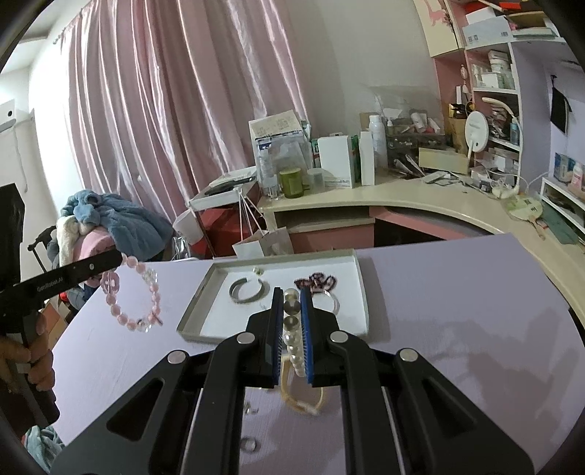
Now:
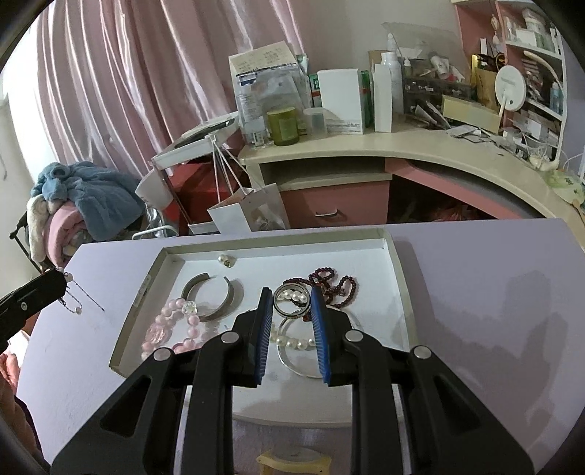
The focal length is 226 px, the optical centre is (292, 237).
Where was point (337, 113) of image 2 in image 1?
[332, 172]
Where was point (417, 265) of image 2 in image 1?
[374, 269]
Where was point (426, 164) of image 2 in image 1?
[401, 208]
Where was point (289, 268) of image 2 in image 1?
[297, 273]
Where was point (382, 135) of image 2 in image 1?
[368, 187]
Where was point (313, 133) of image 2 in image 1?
[314, 188]
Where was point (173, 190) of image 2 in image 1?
[204, 228]
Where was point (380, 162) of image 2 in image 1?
[366, 209]
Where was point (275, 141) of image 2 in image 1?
[285, 194]
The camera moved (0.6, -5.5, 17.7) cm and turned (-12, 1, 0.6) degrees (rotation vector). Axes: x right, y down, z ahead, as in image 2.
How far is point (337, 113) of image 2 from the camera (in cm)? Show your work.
Match in image 1: (332, 172)
Lens distortion: too large to triangulate
Depth ~ 53.0 cm
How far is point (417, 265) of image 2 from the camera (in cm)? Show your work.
Match in image 1: (374, 269)
Lens distortion: too large to triangulate
Depth ~ 21.7 cm
